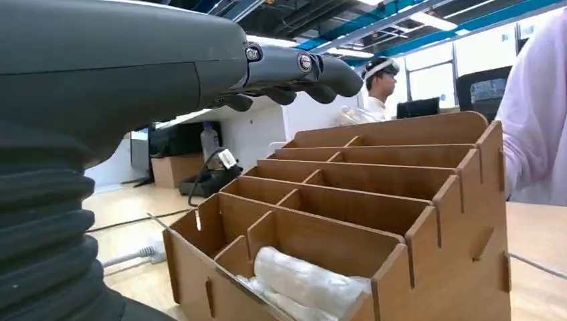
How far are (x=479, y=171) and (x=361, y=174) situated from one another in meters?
0.066

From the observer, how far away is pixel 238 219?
0.247m

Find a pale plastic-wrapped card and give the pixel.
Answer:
(307, 281)

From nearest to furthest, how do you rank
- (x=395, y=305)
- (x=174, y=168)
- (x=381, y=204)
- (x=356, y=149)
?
(x=395, y=305)
(x=381, y=204)
(x=356, y=149)
(x=174, y=168)

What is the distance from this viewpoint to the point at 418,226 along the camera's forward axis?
0.394 feet

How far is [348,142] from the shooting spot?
258 mm

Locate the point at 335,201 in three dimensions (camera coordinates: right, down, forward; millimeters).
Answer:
(33, 25, 183)

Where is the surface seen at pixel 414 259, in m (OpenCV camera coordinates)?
(0.054, 0.040, 0.118)

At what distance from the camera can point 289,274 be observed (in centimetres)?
15.5

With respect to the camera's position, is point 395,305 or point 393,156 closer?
point 395,305

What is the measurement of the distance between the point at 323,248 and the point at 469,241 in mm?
75

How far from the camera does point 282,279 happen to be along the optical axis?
159mm

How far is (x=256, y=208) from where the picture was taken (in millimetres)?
217

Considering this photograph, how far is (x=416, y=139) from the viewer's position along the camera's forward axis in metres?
0.211

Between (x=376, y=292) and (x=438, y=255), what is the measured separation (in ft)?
0.153

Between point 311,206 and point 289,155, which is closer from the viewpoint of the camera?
point 311,206

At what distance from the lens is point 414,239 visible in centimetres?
11.8

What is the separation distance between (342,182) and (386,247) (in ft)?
0.282
